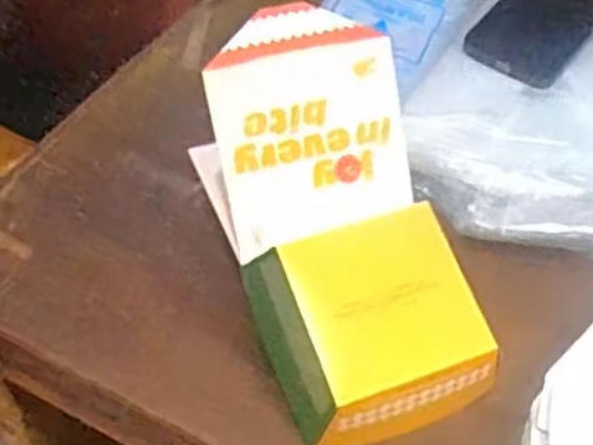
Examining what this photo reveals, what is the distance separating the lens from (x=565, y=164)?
557 mm

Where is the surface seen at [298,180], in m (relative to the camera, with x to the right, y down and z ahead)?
(0.001, -0.023, 0.496)

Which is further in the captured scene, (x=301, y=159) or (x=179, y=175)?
(x=179, y=175)

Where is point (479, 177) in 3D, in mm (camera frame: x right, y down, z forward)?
(115, -29, 554)

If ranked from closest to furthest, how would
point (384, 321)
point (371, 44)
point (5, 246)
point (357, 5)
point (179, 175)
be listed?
1. point (384, 321)
2. point (371, 44)
3. point (5, 246)
4. point (179, 175)
5. point (357, 5)

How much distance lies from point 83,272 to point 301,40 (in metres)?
0.205

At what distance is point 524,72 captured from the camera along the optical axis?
62.7 cm

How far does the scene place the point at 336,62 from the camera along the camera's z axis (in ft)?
1.588

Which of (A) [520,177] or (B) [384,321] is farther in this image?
(A) [520,177]

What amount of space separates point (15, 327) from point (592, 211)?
1.148ft

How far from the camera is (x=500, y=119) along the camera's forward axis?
0.592 m

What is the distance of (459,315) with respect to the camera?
0.444 metres

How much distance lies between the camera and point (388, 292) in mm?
447

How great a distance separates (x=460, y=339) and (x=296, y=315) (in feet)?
0.273

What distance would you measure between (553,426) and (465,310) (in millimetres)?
72

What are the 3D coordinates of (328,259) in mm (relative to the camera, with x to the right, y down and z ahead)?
(17, 19, 452)

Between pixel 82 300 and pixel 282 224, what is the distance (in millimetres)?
146

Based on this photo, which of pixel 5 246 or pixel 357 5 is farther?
pixel 357 5

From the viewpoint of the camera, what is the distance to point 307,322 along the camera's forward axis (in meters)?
0.439

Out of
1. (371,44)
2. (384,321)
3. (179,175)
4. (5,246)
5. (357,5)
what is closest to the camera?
(384,321)

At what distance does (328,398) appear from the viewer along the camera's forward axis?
1.403ft

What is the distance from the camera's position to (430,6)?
0.671 meters

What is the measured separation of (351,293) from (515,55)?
27.5 cm
